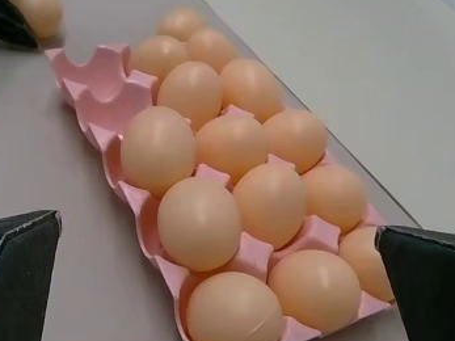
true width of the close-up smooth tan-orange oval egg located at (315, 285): 41 mm
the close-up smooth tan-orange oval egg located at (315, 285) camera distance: 230 mm
